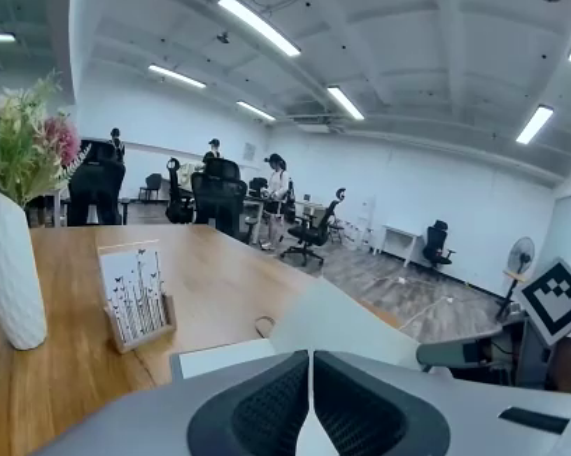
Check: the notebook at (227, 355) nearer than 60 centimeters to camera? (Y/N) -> Y
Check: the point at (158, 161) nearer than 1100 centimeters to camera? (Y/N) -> Y
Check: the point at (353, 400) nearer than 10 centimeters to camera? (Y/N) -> Y
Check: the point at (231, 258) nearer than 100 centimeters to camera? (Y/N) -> Y
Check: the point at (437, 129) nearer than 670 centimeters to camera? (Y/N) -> Y
